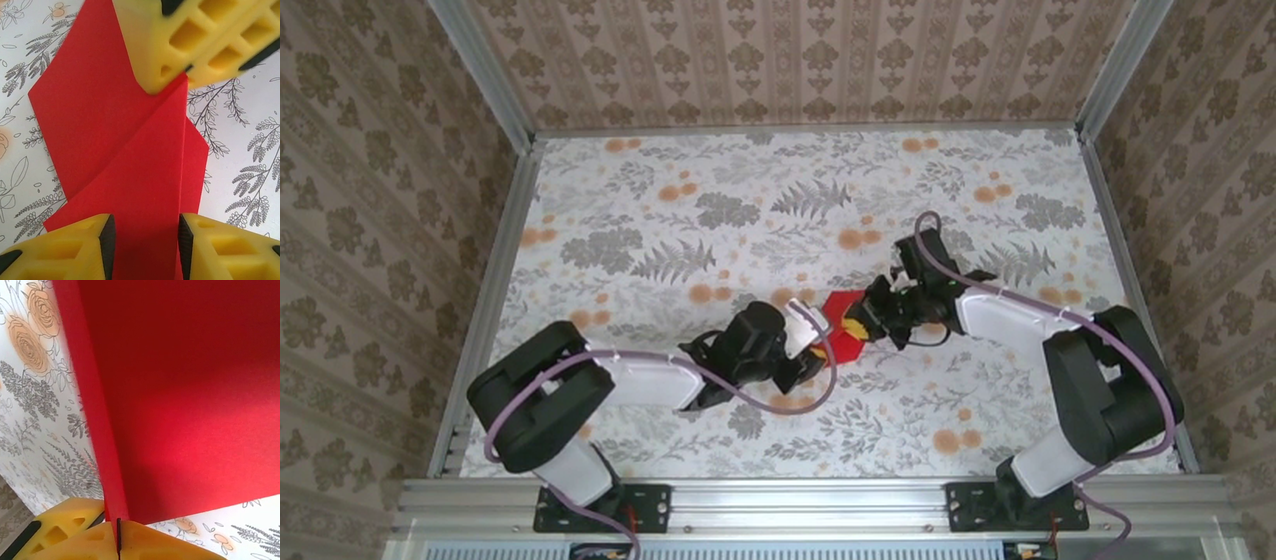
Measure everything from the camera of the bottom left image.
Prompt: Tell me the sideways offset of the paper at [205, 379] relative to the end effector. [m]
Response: right: 0.030 m

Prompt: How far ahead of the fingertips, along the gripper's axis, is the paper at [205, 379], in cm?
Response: 2.4 cm

